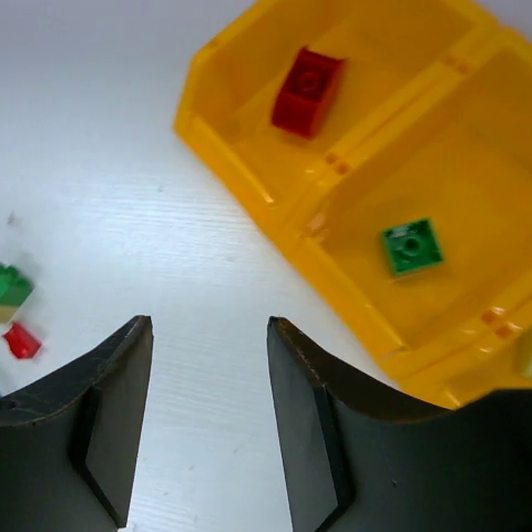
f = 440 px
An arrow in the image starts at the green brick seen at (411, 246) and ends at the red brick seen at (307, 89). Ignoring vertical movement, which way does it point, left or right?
left

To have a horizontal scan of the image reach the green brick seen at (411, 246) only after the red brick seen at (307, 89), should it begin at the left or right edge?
left

